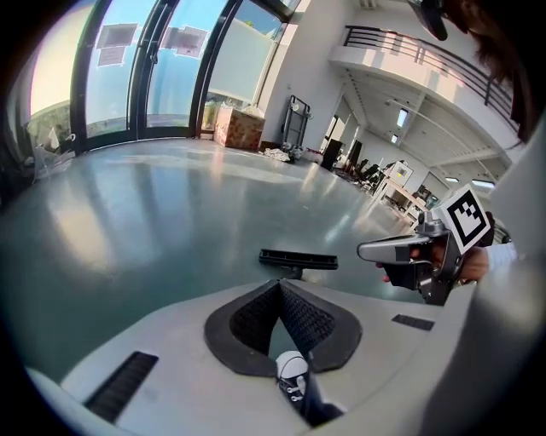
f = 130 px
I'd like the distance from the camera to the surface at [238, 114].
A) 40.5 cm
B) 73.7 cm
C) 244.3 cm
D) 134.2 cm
D
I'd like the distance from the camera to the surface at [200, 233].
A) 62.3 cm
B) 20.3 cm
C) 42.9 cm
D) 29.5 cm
C
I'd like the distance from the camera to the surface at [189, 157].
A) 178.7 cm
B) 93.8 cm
B
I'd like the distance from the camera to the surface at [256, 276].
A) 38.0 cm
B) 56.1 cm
A
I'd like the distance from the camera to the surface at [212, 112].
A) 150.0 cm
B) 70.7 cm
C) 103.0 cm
A
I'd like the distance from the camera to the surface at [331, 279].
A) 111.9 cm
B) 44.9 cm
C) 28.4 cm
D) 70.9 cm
B
